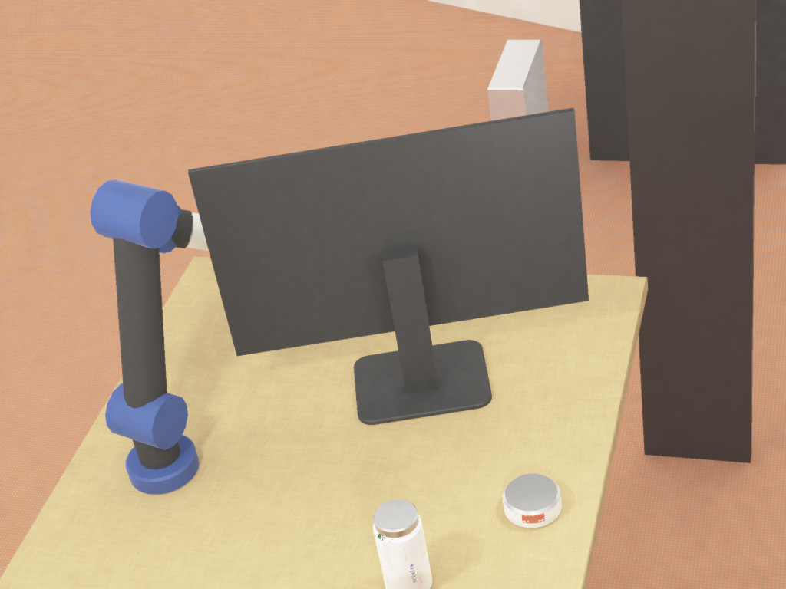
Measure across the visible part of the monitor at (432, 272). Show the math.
Actual size ≈ 57.0 cm
Endpoints: (223, 306), (584, 248)
Size in the image = √((584 - 223)² + (306 - 248)²) = 366 px
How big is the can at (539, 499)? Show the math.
Actual size ≈ 8.2 cm
Endpoints: (504, 504), (560, 497)
Size in the image = √((560 - 504)² + (504 - 497)²) = 56 px
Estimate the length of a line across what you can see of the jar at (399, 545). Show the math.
Actual size ≈ 6.5 cm
Endpoints: (377, 550), (424, 541)
Size in the image = √((424 - 377)² + (550 - 541)²) = 48 px
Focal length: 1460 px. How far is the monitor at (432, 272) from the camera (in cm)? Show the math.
Distance from the camera = focal length × actual size / size in the image = 1460 × 57.0 / 366 = 227.4 cm
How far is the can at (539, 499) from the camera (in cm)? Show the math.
Distance from the camera = focal length × actual size / size in the image = 1460 × 8.2 / 56 = 213.8 cm
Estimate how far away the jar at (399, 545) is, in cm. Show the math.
Distance from the camera = focal length × actual size / size in the image = 1460 × 6.5 / 48 = 197.7 cm
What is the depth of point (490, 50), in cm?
527.1
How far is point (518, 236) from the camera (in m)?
2.251
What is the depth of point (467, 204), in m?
2.208
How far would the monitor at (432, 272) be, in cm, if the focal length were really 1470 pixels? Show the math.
Distance from the camera = focal length × actual size / size in the image = 1470 × 57.0 / 366 = 228.9 cm
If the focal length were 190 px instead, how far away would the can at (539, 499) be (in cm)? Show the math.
Distance from the camera = focal length × actual size / size in the image = 190 × 8.2 / 56 = 27.8 cm
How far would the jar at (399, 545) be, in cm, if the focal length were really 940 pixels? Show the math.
Distance from the camera = focal length × actual size / size in the image = 940 × 6.5 / 48 = 127.3 cm
